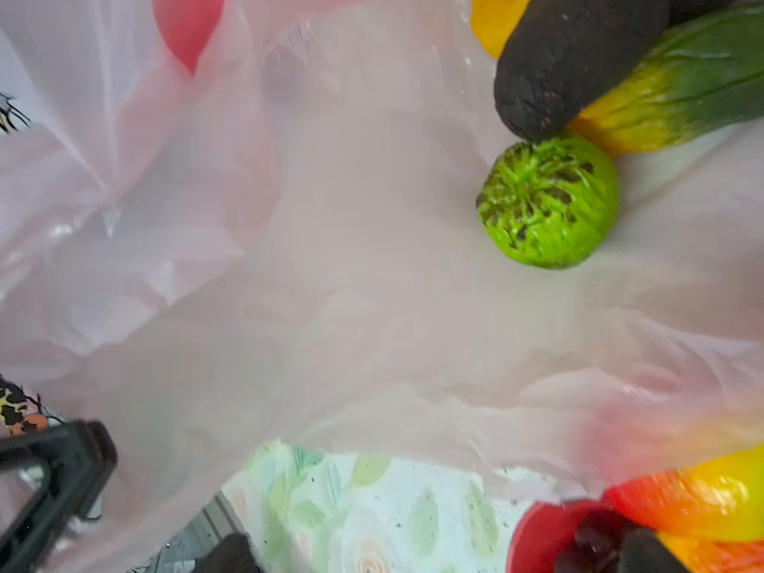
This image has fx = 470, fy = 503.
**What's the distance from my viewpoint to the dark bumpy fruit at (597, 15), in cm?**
Approximately 19.7 cm

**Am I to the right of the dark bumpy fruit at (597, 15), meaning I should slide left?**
No

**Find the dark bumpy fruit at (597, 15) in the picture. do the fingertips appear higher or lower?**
Lower

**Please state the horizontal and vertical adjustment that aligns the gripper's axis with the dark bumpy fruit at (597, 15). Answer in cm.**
6.5 cm right and 9.3 cm up

